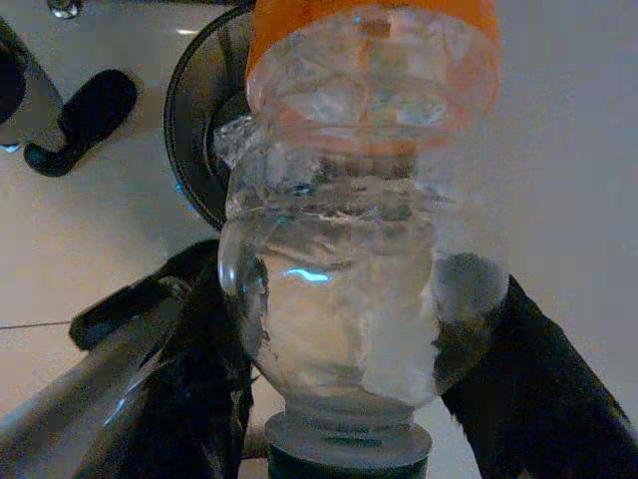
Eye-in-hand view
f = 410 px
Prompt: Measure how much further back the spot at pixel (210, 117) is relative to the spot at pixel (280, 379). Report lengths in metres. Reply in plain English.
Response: Around 0.489 m deeper.

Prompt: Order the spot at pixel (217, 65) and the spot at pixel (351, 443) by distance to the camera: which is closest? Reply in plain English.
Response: The spot at pixel (351, 443) is closer to the camera.

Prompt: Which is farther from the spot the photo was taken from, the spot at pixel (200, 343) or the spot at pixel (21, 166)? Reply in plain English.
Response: The farther one is the spot at pixel (21, 166).

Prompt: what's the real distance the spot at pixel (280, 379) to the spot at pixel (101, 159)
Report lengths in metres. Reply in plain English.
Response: I'd say 0.713 m.

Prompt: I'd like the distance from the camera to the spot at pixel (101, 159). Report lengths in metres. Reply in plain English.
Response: About 0.670 m.

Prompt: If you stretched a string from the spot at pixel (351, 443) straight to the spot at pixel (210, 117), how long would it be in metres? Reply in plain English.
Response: Roughly 0.553 m.

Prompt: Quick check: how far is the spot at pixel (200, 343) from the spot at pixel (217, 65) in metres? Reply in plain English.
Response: My estimate is 0.483 m.

